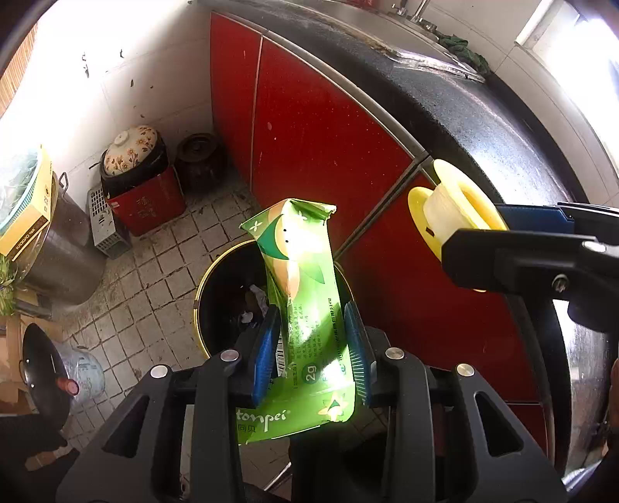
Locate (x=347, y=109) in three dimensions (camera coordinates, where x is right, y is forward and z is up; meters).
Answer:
(0.049, 0.271, 0.185)

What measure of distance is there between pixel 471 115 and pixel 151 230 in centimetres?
103.8

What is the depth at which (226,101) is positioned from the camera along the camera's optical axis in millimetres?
618

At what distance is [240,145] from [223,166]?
0.21 m

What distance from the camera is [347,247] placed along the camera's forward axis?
44.7 cm

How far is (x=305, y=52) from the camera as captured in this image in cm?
24.5

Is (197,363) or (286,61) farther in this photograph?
(197,363)

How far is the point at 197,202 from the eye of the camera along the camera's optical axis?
90.6 cm

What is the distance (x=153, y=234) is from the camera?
811 millimetres

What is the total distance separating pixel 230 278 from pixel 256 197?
439 mm

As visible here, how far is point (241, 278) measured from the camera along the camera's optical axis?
18.15 inches

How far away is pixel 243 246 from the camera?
357mm

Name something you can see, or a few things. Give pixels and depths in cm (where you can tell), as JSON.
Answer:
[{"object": "red box", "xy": [149, 202], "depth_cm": 68.1}, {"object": "round black trash bin", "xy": [217, 306], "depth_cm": 41.1}, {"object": "steel pot", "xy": [58, 252]}, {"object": "green snack wrapper", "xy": [306, 310], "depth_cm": 10.4}]

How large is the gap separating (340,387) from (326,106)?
1.112 ft

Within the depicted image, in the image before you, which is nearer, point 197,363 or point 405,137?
point 405,137

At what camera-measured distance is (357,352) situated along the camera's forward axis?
3.41 inches

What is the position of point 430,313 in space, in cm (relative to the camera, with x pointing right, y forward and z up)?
(18.2, 31.9, -9.6)

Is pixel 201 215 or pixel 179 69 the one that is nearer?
pixel 179 69
